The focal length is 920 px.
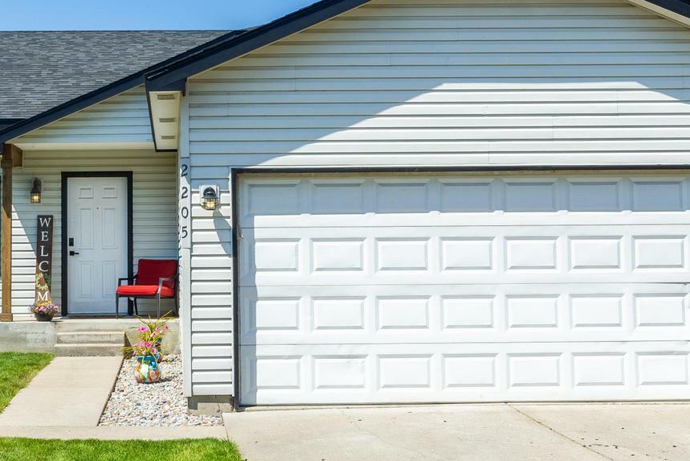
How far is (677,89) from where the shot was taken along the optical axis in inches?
365

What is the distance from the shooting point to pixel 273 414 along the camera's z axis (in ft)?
27.8

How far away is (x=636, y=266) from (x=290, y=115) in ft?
11.8

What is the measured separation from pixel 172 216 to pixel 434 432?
7468 millimetres

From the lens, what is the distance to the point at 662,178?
30.9 ft

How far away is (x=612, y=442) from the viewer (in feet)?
25.2

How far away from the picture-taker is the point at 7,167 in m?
13.2

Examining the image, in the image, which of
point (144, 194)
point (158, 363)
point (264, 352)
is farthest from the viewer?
point (144, 194)

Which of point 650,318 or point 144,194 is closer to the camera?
point 650,318

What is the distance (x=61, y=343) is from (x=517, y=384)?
673 cm

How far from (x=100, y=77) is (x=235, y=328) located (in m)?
8.68

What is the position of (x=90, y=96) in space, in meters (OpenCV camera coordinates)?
(-3.46, -1.82, 12.10)

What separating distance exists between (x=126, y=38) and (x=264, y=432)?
39.9 feet

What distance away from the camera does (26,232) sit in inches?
540

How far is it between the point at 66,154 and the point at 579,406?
27.7 feet

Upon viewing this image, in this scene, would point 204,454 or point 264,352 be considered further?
point 264,352

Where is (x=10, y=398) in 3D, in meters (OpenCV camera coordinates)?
(-3.36, 1.69, 8.93)

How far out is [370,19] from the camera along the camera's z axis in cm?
880

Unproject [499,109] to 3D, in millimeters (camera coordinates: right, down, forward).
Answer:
(1424, -1161, 9050)

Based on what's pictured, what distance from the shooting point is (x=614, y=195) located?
933 cm

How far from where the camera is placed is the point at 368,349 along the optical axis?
8.91m

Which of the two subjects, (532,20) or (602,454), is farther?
(532,20)

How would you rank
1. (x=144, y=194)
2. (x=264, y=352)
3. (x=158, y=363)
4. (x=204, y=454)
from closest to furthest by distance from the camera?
(x=204, y=454)
(x=264, y=352)
(x=158, y=363)
(x=144, y=194)
